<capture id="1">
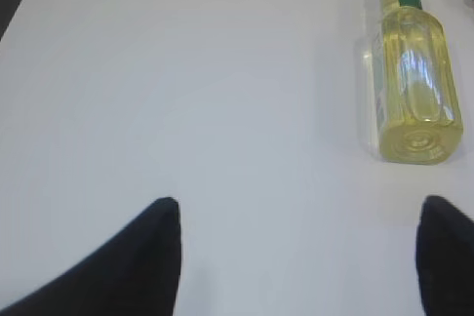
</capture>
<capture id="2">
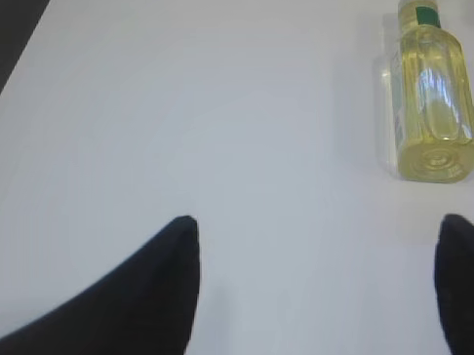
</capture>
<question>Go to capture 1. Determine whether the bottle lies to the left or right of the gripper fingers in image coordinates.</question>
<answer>right</answer>
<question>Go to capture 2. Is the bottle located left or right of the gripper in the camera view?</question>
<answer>right</answer>
